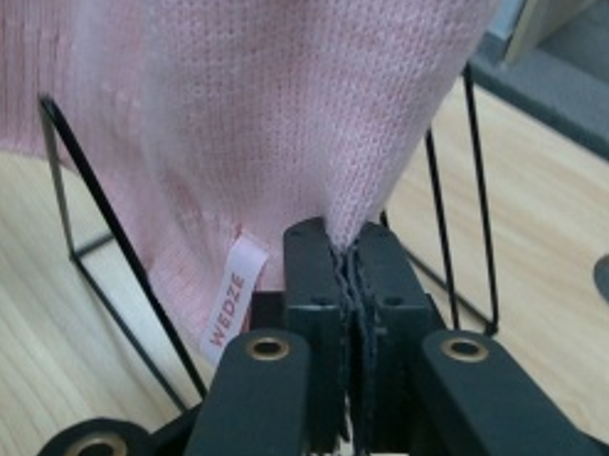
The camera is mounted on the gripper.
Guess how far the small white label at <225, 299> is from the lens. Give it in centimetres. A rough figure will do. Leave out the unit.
16
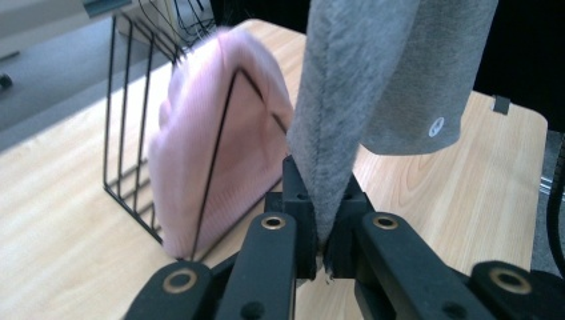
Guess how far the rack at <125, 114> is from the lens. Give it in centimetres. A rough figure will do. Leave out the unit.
44
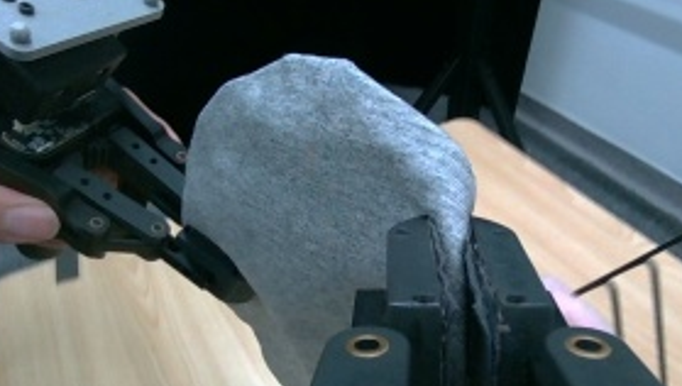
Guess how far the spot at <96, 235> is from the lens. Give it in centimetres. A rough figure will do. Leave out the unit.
23
